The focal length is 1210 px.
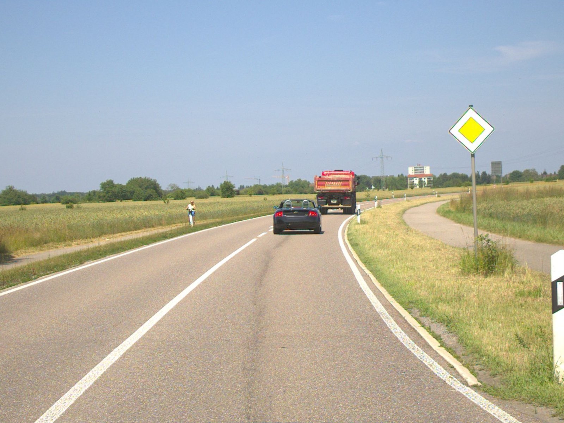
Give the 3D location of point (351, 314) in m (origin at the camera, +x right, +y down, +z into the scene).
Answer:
(0.89, 1.31, 15.38)

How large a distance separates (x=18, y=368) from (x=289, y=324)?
4.27 meters

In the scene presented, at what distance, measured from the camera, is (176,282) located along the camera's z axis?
2081 cm

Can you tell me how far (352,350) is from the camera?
11.9 metres

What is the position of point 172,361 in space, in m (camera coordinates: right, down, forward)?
(-1.00, 1.36, 11.01)

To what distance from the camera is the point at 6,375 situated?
10219 mm

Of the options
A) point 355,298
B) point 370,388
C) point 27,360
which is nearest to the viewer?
point 370,388

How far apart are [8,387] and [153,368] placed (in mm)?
1516

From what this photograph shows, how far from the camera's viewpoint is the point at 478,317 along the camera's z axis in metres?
14.0

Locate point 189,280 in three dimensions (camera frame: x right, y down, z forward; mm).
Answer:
(-1654, 1223, 21600)

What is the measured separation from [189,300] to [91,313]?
2114 mm

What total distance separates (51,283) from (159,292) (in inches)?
105

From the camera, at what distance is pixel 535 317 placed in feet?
48.4

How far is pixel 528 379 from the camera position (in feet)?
32.8

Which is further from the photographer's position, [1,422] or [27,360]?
[27,360]

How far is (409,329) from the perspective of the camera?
13.9 meters

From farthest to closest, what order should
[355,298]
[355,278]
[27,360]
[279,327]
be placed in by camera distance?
[355,278], [355,298], [279,327], [27,360]

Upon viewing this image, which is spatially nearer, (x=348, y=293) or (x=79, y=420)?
(x=79, y=420)

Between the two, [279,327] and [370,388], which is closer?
[370,388]

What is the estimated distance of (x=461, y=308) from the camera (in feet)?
50.3

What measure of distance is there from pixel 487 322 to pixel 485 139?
330 inches

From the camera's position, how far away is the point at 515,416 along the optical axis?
8513 millimetres

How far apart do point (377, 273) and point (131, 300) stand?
7.08 meters
